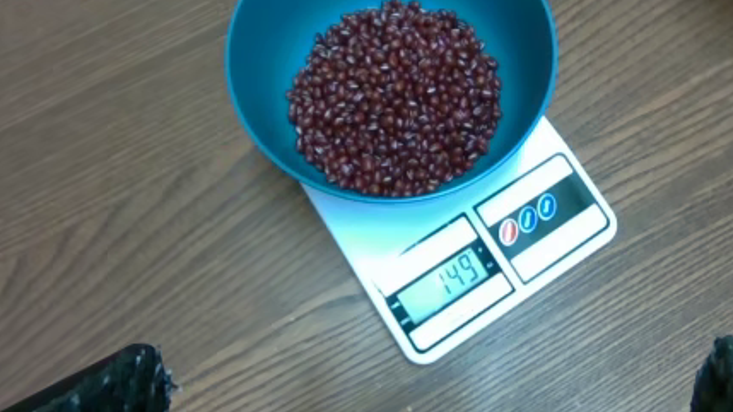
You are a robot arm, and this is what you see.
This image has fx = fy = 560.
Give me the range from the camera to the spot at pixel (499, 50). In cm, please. 32.7 cm.
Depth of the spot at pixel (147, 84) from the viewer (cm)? 40.7 cm.
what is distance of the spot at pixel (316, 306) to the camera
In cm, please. 34.9 cm.
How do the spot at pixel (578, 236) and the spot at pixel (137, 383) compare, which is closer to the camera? The spot at pixel (137, 383).
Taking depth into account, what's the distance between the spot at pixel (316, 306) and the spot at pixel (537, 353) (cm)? 13.6 cm.
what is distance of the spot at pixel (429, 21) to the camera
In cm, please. 33.4 cm.
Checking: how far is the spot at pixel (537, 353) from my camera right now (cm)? 32.5 cm.
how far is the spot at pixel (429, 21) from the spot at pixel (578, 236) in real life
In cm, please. 16.0 cm.
